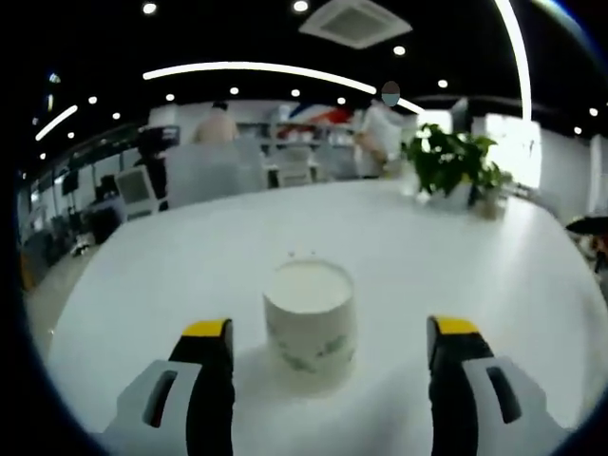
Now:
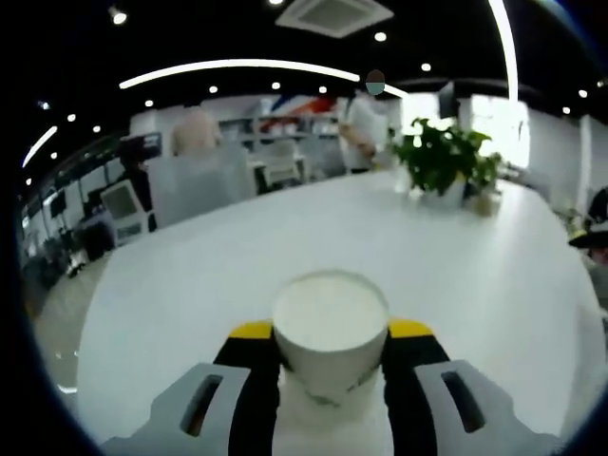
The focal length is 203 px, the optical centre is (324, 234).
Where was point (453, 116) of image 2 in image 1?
[466, 132]
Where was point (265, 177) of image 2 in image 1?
[278, 180]
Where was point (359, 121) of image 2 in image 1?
[373, 128]
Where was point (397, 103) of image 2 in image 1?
[413, 118]
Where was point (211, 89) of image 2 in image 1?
[232, 90]
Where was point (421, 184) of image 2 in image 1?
[428, 186]
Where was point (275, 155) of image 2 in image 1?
[290, 160]
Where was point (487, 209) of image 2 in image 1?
[493, 213]
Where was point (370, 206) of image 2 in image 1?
[377, 204]
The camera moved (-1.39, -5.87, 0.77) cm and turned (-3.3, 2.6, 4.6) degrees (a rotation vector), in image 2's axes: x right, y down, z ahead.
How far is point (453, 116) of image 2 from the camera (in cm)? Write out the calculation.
Match in image 1: (466, 132)
Lens distortion: too large to triangulate
Depth ≈ 136.9 cm
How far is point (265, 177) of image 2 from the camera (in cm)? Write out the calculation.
Match in image 1: (278, 180)
Lens distortion: small
Without the rotation = (278, 180) rotated by (3.3, -2.6, -4.6) degrees = (263, 171)
Disparity in y = 171 - 177 = -6 px, too small to triangulate
Depth ≈ 251.0 cm
